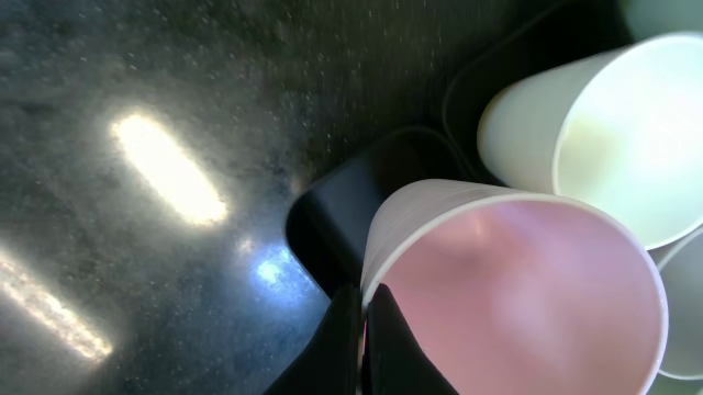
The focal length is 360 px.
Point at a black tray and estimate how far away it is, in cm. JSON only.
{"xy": [413, 157], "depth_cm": 20.3}
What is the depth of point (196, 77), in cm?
17.8
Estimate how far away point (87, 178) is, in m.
0.183
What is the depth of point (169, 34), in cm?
17.2
